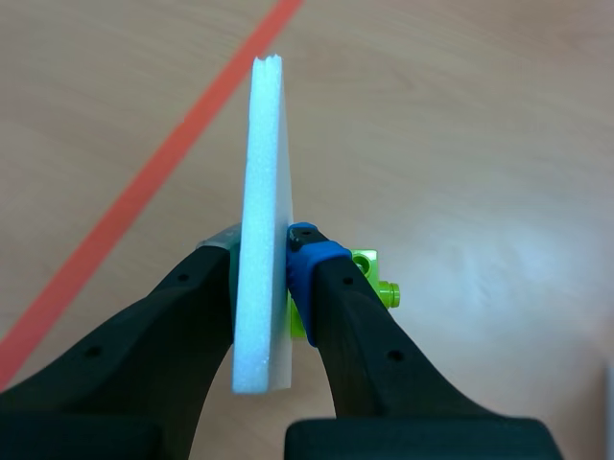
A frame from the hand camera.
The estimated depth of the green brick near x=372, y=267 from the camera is 137mm.
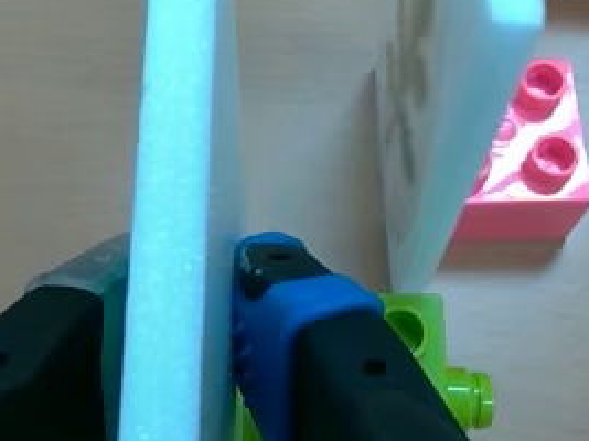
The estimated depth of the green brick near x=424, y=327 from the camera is 135mm.
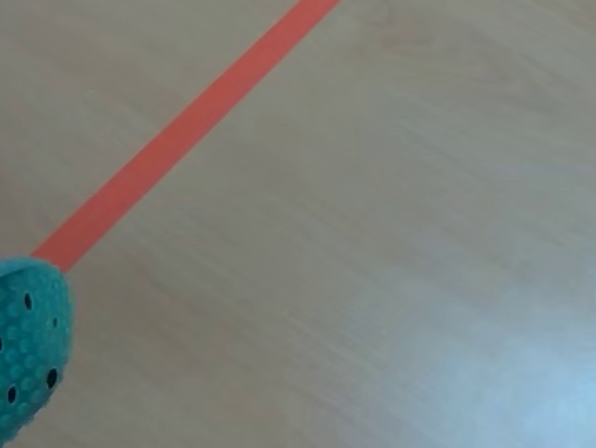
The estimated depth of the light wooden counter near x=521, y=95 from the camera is 384mm.
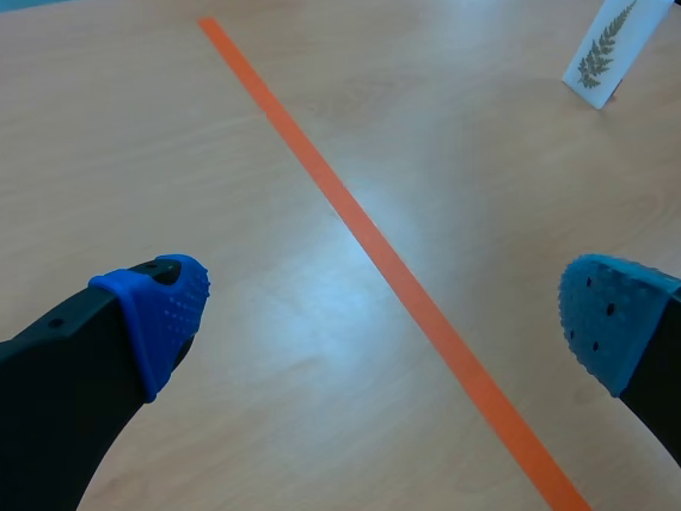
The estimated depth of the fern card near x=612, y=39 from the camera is 409mm.
